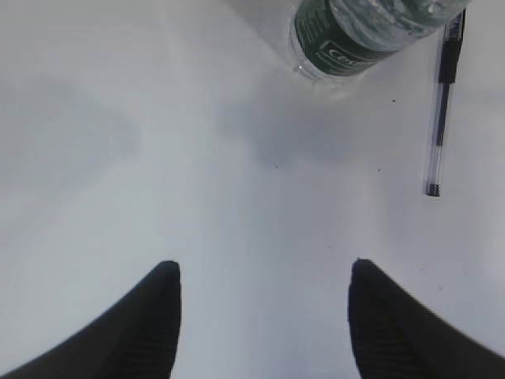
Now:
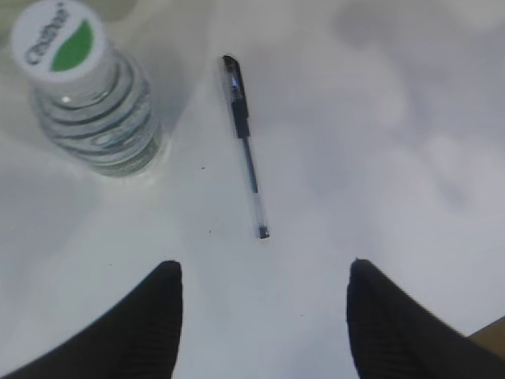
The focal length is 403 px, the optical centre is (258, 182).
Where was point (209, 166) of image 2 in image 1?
[401, 101]
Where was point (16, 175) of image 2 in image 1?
[215, 43]
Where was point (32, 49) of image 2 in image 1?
out of view
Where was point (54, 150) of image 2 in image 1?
[258, 30]
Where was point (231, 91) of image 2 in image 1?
[450, 28]
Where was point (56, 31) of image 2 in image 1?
out of view
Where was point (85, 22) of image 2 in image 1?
out of view
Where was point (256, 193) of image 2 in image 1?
[439, 146]
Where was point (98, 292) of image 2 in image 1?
[257, 192]
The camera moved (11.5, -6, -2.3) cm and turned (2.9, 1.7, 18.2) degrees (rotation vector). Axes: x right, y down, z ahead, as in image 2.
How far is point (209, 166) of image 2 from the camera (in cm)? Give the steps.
Same point in image 1: (401, 101)
Lens distortion: small
With the camera's turn undone = (401, 101) rotated by (-2.9, -1.7, -18.2) degrees = (358, 85)
Disparity in x = 358 − 209 = 149 px
Pixels from centre = 358 − 258 = 100 px
Depth = (focal length × move right − pixels from centre × move ahead) ÷ disparity = (403 × 11.5 − 100 × (-2.3)) ÷ 149 = (4634.5 − (-230)) ÷ 149 = 4864.5 ÷ 149 = 32.6 cm
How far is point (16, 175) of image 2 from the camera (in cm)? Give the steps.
Same point in image 1: (215, 43)
Lens distortion: small
With the camera's turn undone = (215, 43) rotated by (-2.9, -1.7, -18.2) degrees = (166, 86)
Disparity in x = 166 − 16 = 150 px
Pixels from centre = 166 − 258 = -92 px
Depth = (focal length × move right − pixels from centre × move ahead) ÷ disparity = (403 × 11.5 − (-92) × (-2.3)) ÷ 150 = (4634.5 − 211.6) ÷ 150 = 4422.9 ÷ 150 = 29.5 cm
